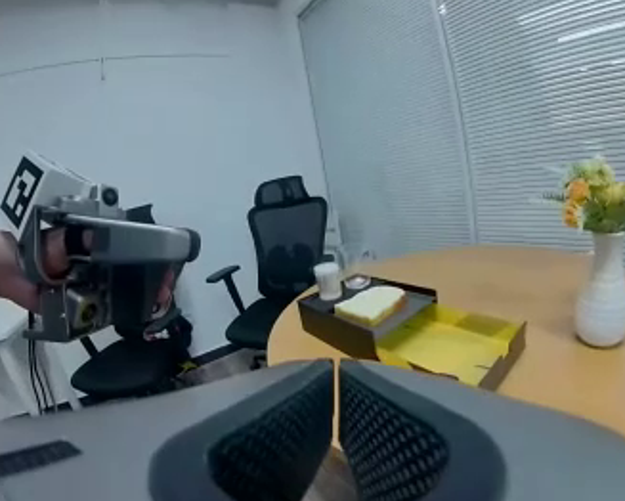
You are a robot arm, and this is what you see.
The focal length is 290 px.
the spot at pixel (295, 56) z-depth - 197.7 centimetres
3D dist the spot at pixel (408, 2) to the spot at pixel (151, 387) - 212.6 centimetres
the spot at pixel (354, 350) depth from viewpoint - 54.5 centimetres
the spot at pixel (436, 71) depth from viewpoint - 110.4 centimetres
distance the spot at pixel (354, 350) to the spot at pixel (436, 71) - 125.3 centimetres
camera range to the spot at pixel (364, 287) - 69.4 centimetres
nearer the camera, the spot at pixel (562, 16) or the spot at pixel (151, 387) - the spot at pixel (562, 16)
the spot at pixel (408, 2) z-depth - 108.2 centimetres
